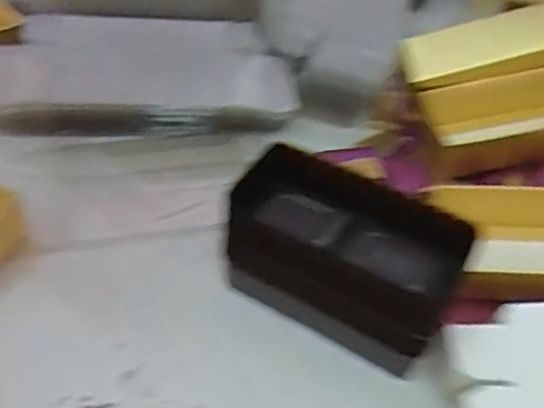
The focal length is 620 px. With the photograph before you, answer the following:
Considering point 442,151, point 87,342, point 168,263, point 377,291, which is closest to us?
point 377,291

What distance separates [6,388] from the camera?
0.952 ft

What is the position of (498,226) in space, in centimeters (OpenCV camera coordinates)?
(13.5, 1.3, 37.3)

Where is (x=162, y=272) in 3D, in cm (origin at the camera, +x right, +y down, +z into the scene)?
(-6.1, 3.8, 34.4)

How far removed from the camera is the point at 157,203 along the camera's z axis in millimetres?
372

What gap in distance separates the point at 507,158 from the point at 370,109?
0.356ft

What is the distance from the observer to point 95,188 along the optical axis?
387 millimetres

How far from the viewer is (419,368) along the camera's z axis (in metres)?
0.31

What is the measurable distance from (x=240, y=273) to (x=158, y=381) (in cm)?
6.9

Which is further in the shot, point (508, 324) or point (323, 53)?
point (323, 53)

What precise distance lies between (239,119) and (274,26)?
0.09 m

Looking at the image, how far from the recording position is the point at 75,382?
0.29 m

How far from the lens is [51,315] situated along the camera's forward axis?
32.0 centimetres

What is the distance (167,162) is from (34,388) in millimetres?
168

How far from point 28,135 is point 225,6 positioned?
7.54 inches

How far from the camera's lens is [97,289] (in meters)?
0.33

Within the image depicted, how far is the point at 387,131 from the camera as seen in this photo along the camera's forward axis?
1.472 ft

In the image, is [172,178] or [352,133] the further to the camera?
[352,133]

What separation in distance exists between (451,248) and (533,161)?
0.437ft

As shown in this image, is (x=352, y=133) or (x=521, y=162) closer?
(x=521, y=162)

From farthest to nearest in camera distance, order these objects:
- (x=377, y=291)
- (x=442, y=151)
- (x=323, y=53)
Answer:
(x=323, y=53) > (x=442, y=151) > (x=377, y=291)

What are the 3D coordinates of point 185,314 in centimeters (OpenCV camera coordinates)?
(-4.5, 5.8, 32.6)

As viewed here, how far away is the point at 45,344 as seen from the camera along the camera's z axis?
308mm
